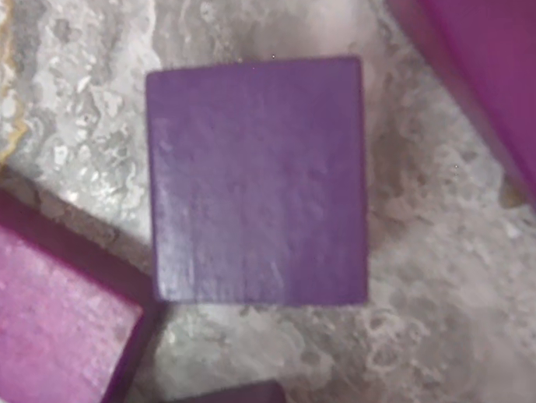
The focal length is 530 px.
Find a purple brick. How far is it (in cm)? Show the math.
Position in the image: (252, 129)
Endpoints: (151, 188), (364, 180)
Span in the image = sqrt((364 - 151)^2 + (188 - 180)^2) = 213 px
Actual span: about 2.8 cm
Distance from the camera = focal length * actual span / span in the image = 530 * 2.8 / 213 = 7.0 cm
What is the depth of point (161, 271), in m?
0.074
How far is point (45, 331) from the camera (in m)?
0.095
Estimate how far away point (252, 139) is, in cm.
7.0
